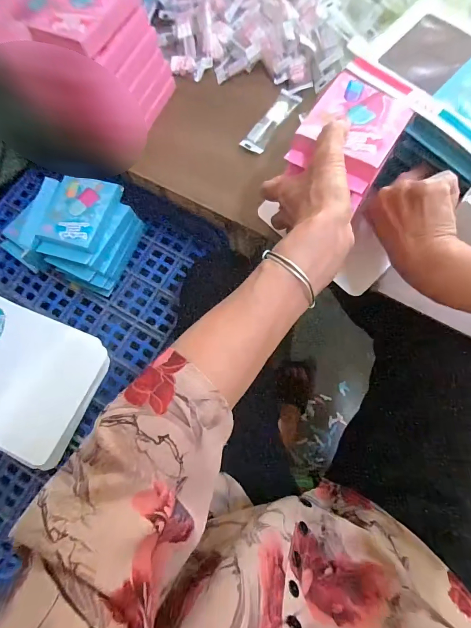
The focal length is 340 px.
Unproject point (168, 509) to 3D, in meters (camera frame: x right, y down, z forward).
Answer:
(-0.040, 0.115, 0.198)

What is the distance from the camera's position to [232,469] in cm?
66.5

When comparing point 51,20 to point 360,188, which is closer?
point 360,188

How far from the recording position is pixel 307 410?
0.753 metres

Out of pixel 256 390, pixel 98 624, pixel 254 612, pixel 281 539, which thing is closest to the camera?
pixel 98 624

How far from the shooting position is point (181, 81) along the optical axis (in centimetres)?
47.7

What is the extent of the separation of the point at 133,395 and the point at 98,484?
0.182 feet

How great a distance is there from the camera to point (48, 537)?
172mm

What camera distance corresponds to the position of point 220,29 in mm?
476

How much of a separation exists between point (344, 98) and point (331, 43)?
0.194m

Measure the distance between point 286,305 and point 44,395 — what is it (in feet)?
1.320

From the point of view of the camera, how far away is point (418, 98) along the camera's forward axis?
0.315 meters

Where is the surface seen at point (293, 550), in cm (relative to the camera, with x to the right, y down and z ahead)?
(5.5, 22.3, 31.6)

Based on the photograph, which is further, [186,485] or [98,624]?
[186,485]

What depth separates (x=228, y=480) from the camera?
0.386m

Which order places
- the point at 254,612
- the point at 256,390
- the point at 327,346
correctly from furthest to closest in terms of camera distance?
the point at 327,346
the point at 256,390
the point at 254,612

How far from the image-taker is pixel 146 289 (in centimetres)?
53.6

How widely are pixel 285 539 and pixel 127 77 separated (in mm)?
528

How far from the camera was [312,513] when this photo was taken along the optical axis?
35.0 centimetres

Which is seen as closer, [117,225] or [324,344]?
[117,225]

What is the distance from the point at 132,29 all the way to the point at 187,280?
31.6cm

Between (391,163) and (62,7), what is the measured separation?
0.395m

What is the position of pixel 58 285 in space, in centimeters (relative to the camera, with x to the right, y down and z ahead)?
(-28.7, -4.6, 54.6)
